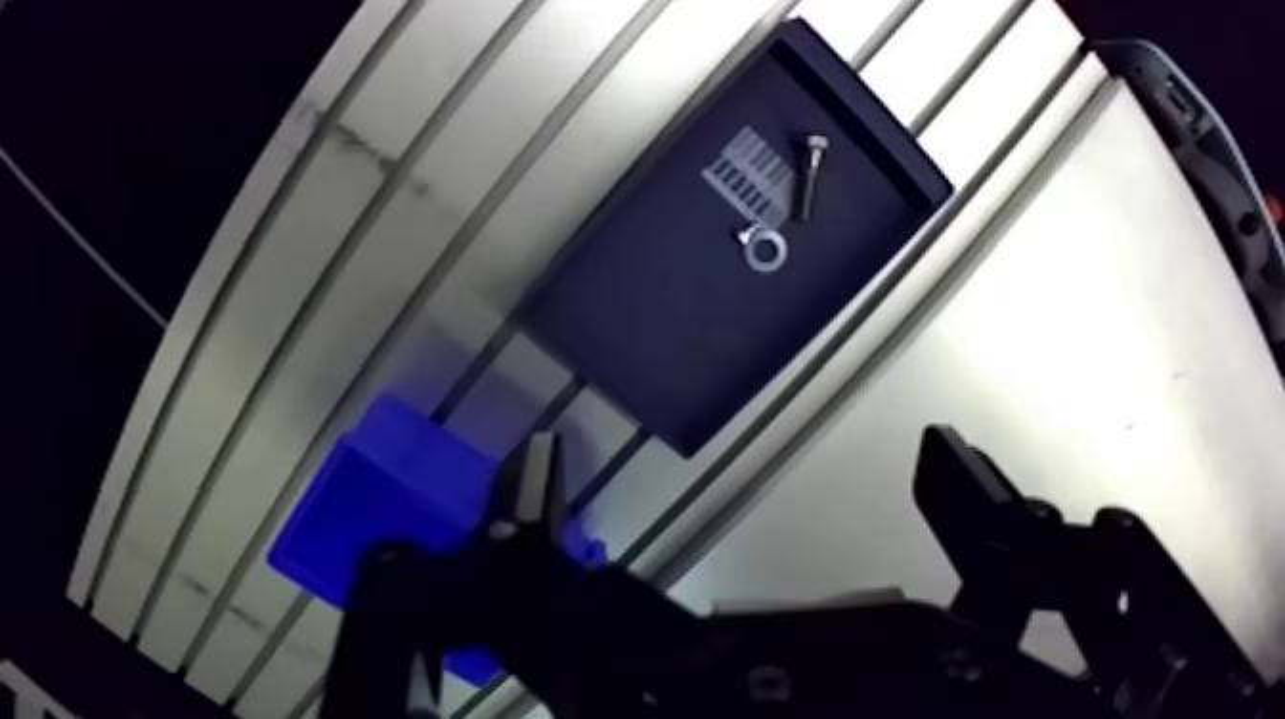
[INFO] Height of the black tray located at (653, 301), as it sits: 0.9 inches
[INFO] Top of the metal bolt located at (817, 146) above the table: 0.7 inches
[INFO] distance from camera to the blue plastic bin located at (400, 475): 13.9 inches
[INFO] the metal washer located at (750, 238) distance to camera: 14.9 inches
